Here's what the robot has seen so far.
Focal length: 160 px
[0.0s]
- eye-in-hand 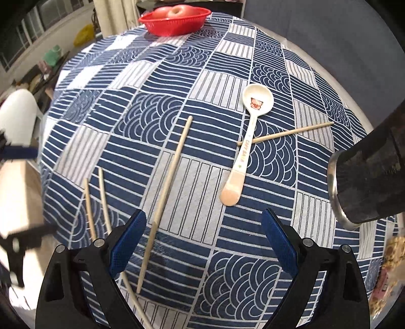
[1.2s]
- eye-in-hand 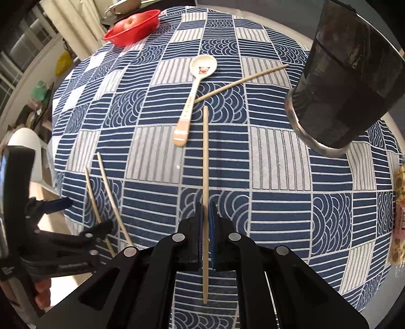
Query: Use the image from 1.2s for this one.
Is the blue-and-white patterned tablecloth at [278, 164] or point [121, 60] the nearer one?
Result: The blue-and-white patterned tablecloth at [278, 164] sits closer.
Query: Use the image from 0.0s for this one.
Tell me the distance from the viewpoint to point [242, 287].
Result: Estimated at 10.9 cm.
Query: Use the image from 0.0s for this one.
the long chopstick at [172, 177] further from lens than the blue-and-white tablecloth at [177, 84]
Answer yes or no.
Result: No.
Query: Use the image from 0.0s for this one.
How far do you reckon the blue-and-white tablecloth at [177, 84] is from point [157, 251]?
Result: 20.5 cm or so.
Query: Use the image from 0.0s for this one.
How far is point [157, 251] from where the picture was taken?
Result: Maybe 12.0 cm.
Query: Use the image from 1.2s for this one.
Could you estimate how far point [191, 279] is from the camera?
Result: The camera is 13.4 cm from point [191, 279].
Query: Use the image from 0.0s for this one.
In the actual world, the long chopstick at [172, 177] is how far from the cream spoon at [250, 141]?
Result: The distance is about 8.3 cm.
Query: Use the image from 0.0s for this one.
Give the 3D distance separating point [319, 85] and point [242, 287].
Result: 37.8 cm
